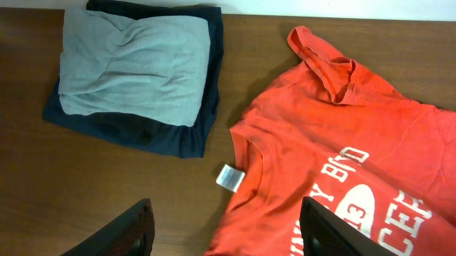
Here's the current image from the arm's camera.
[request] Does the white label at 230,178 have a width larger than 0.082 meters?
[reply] No
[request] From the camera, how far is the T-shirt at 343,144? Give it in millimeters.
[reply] Somewhere near 388 millimeters.
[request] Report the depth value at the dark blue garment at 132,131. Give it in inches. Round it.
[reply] The camera is 14 inches from the dark blue garment at 132,131.
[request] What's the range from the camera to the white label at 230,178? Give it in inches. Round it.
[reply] Somewhere near 15 inches.
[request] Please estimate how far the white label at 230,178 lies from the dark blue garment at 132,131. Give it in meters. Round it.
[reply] Just about 0.18 meters.
